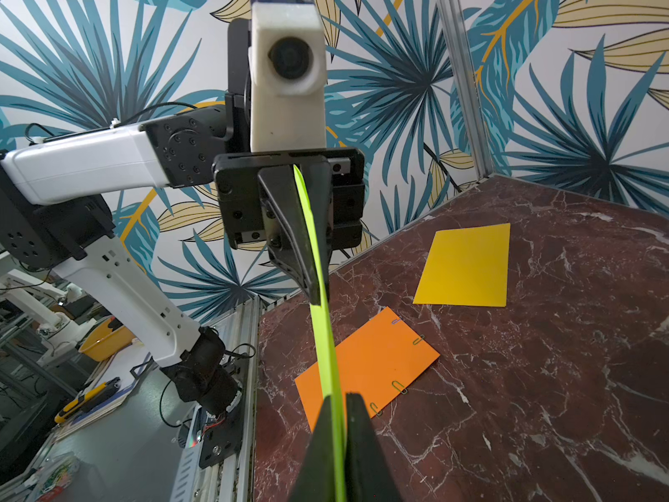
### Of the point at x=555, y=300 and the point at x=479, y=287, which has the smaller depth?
point at x=555, y=300

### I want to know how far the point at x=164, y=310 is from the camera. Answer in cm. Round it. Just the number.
43

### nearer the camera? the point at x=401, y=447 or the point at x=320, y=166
point at x=320, y=166

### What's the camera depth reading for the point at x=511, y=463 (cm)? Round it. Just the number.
29

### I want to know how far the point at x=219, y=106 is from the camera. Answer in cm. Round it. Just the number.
28

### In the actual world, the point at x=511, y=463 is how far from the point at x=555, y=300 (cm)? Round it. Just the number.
22

